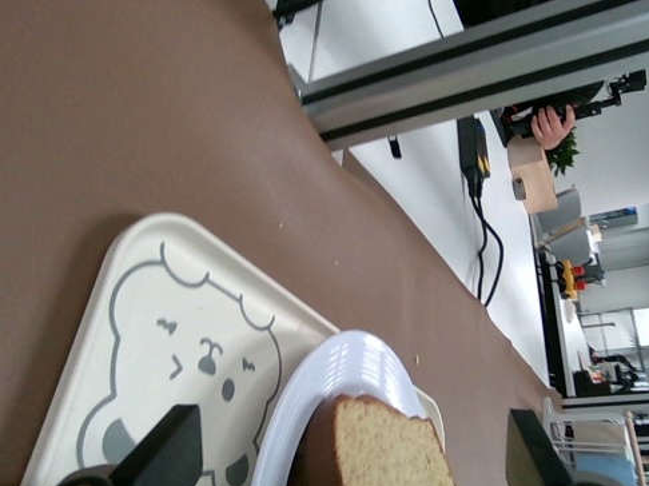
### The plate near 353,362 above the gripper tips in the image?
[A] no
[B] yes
[B] yes

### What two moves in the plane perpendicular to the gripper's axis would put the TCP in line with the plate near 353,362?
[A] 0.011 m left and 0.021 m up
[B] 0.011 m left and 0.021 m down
[B] 0.011 m left and 0.021 m down

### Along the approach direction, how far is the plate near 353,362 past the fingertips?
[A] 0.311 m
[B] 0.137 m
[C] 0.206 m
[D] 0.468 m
[B] 0.137 m

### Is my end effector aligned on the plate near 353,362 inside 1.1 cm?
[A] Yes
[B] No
[B] No

